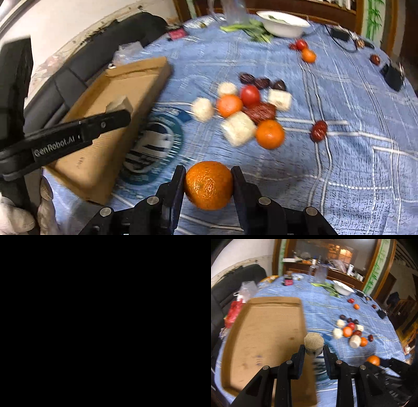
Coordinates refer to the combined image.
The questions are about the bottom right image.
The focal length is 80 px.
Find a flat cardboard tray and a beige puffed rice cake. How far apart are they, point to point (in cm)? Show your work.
Flat cardboard tray: at (265, 334), depth ~ 18.3 cm
Beige puffed rice cake: at (314, 344), depth ~ 11.3 cm
Difference across the image ~ 13.0 cm
Depth difference = 18.3 - 11.3 = 7.0 cm
Total distance = sqrt(difference across the image**2 + depth difference**2) = sqrt(13.0**2 + 7.0**2) = 14.8 cm
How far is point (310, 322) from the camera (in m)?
0.253
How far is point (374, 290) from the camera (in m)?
0.866
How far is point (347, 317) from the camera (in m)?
0.308
